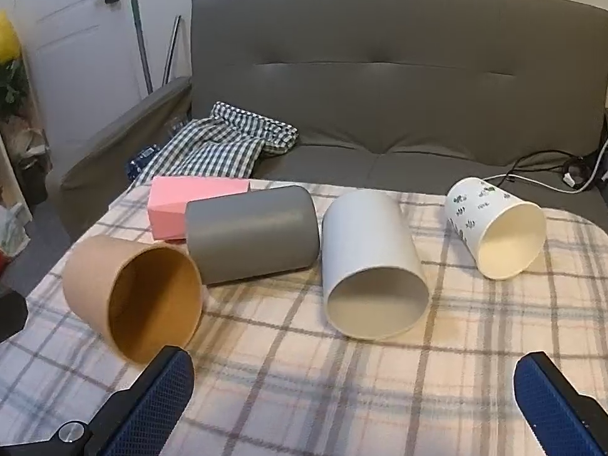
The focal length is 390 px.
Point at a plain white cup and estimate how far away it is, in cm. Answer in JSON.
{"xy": [372, 258], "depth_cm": 23.6}
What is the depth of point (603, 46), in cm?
71.4
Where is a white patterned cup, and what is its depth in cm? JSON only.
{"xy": [494, 223], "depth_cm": 28.3}
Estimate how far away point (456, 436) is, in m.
0.206
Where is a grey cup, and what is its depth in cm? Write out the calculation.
Pixel: (253, 233)
Endpoints: (244, 192), (260, 278)
Apparent span = √((260 − 244)² + (278 − 192)²) = 87 px
Physical span ≈ 6.9 cm
Depth = focal length × physical span ÷ apparent span = 390 × 6.9 ÷ 87 = 30.9 cm
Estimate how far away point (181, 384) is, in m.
0.096
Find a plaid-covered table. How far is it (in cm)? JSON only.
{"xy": [356, 446], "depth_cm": 20.4}
